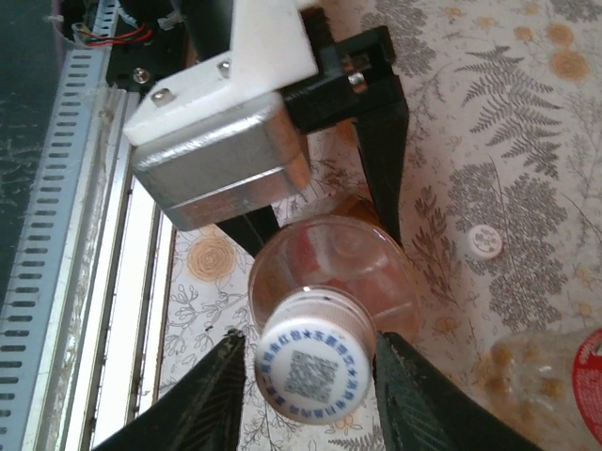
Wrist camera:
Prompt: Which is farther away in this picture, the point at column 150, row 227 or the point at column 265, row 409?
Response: point at column 150, row 227

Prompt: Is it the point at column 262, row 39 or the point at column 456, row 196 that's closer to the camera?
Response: point at column 262, row 39

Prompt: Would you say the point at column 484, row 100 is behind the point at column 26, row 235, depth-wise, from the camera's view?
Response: yep

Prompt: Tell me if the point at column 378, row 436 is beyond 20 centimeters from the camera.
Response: yep

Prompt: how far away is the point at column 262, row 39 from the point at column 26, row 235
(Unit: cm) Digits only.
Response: 32

